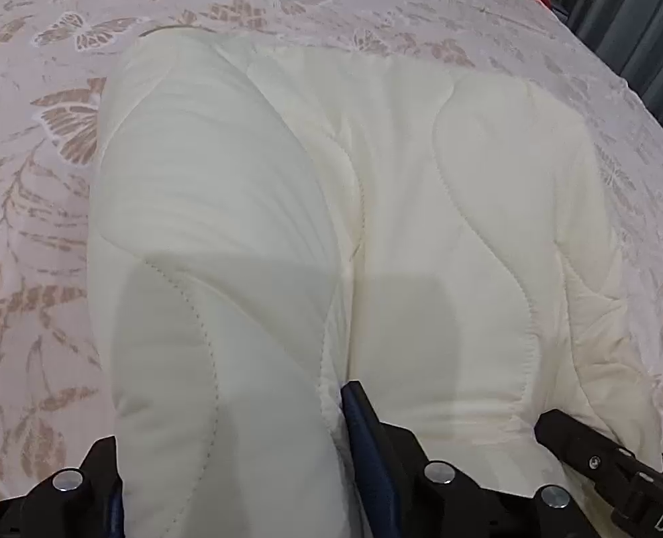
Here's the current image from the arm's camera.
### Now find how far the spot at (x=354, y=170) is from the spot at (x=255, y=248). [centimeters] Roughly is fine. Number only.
6

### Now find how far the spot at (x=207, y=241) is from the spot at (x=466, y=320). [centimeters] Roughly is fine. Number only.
9

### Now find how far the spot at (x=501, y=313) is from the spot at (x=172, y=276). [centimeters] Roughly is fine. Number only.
12

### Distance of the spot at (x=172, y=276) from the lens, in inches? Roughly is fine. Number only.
4

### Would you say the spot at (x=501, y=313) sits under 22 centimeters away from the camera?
Yes

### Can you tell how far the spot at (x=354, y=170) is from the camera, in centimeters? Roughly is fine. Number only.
15

